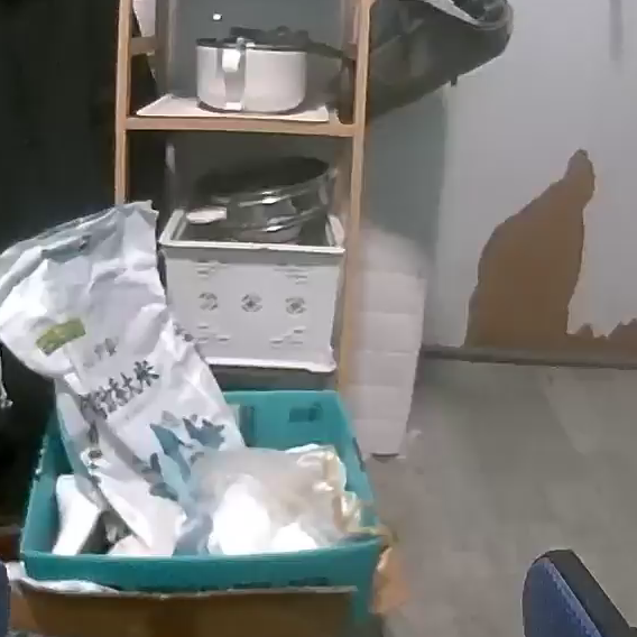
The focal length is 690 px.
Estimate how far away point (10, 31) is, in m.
0.70
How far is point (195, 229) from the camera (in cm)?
90.1
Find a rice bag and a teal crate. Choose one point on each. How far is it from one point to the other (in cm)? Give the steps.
Rice bag: at (76, 303), depth ~ 66.7 cm
Teal crate: at (276, 419), depth ~ 84.7 cm
Gap in the image plane ~ 23.6 cm
Depth gap = 84.7 - 66.7 = 18.0 cm
Straight-line distance = sqrt(gap in the image plane**2 + depth gap**2) = sqrt(23.6**2 + 18.0**2) = 29.7 cm
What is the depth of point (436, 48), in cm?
76.8
